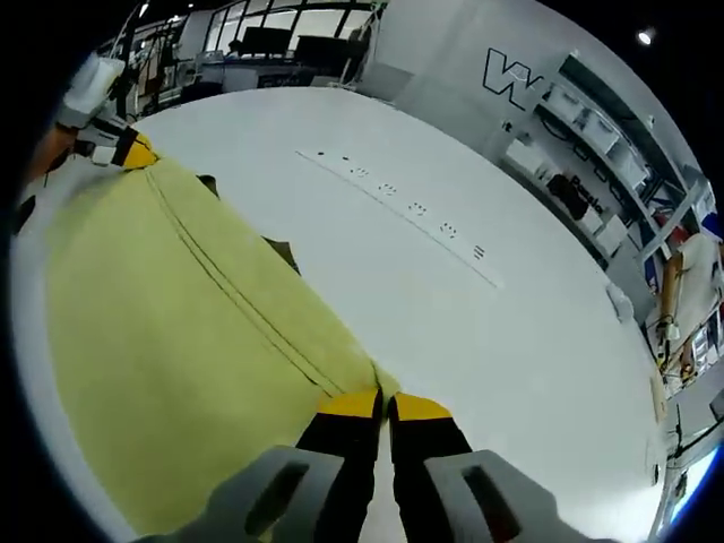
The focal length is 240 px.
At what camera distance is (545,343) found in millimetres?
201

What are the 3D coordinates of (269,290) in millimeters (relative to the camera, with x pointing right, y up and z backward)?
(-60, -4, -128)

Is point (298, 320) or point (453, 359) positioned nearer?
point (298, 320)

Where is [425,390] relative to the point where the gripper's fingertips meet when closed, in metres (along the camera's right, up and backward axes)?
(0.020, -0.010, -0.006)

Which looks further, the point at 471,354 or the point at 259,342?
the point at 471,354

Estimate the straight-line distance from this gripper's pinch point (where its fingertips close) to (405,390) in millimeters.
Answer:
10

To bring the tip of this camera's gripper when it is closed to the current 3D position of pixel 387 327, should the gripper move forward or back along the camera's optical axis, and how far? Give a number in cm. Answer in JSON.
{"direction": "forward", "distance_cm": 2.5}

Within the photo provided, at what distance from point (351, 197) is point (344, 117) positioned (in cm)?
33.0

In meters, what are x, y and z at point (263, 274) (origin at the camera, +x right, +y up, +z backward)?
(-0.067, 0.005, -0.132)

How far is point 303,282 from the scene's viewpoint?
0.458 ft

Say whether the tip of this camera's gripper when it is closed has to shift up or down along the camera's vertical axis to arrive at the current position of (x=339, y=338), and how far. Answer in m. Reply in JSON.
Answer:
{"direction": "up", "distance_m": 0.025}

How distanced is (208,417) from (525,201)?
2.265ft

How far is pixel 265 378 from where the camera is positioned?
102 mm

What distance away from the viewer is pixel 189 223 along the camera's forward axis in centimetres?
13.0

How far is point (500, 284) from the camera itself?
228 millimetres

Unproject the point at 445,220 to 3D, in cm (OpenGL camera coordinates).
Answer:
(8.2, 7.4, -26.4)

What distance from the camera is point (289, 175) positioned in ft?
0.715

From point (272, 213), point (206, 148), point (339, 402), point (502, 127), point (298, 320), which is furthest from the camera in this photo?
point (502, 127)

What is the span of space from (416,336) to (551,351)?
170 millimetres

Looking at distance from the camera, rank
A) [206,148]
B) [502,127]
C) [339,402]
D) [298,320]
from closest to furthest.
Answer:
[339,402] → [298,320] → [206,148] → [502,127]

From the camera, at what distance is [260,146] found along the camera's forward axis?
0.794ft

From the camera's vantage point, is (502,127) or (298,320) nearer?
(298,320)

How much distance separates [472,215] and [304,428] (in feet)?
1.024

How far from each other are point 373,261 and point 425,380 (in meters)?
0.095

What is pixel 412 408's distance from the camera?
89 millimetres

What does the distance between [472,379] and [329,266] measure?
0.422ft

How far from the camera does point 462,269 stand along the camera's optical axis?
0.712 feet
